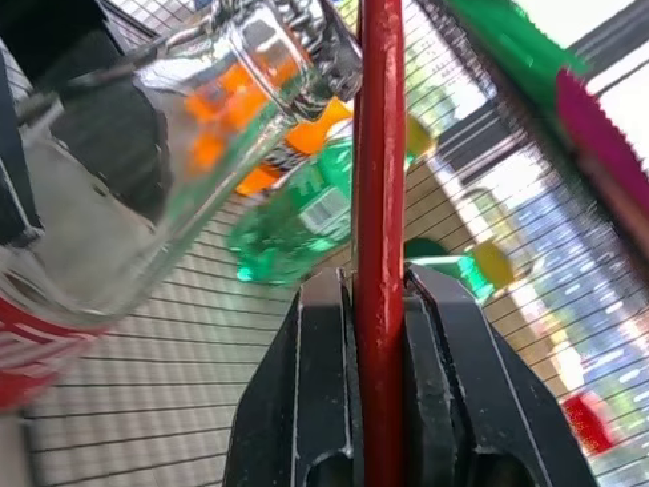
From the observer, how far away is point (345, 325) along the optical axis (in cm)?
7.5

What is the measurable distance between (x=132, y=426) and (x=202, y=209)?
0.15 m

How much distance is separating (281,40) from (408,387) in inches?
2.85

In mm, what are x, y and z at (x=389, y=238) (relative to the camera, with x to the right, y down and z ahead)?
(9, -1, 74)

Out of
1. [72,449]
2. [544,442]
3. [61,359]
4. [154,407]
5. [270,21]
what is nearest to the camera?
[544,442]

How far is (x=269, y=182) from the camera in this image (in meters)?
0.44

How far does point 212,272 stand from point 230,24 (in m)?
0.25

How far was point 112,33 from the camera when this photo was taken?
0.493 feet

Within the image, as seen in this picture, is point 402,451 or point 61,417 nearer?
point 402,451

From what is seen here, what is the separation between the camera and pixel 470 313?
0.248 ft

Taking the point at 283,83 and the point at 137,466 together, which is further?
the point at 137,466

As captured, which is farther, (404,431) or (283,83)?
(283,83)

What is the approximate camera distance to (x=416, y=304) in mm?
76

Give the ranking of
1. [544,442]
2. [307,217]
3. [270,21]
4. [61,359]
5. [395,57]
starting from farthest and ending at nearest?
[307,217] → [61,359] → [270,21] → [395,57] → [544,442]

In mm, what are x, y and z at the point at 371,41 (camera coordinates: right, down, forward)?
(7, -31, 81)

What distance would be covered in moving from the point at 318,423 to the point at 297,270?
1.039ft

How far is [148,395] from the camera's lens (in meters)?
0.24

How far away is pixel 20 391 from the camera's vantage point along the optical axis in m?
0.14

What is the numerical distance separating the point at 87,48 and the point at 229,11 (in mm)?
66

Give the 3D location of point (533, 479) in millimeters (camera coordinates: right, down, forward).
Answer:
(22, 25, 55)

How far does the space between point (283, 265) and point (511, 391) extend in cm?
31.5

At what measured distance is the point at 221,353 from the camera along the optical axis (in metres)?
0.31

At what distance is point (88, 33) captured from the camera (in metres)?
0.15
